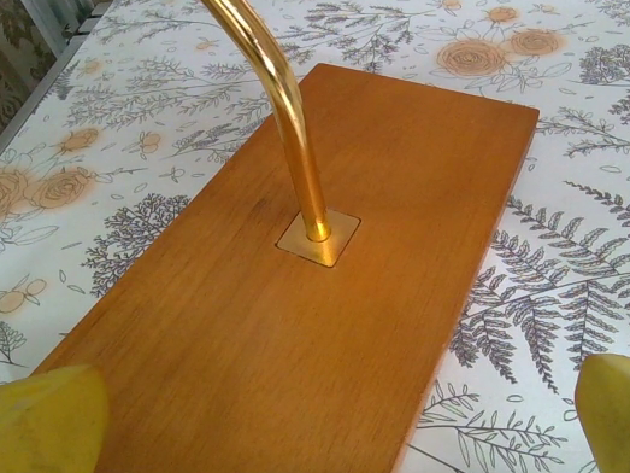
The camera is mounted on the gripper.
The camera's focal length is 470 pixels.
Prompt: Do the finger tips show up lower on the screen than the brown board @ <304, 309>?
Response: Yes.

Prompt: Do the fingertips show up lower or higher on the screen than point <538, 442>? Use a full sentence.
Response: In the image, the fingertips appear higher than point <538, 442>.

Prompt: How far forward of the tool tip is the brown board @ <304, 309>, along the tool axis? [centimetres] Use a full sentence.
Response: The forward distance from the fingertips along the gripper's axis to the brown board @ <304, 309> is 6.3 centimetres.

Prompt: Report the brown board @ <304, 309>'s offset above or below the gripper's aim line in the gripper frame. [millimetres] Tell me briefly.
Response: Move the gripper 30 millimetres down.

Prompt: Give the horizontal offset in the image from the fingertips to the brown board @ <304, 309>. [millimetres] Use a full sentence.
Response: To be in line with the brown board @ <304, 309>, the fingertips should slide 12 millimetres left.

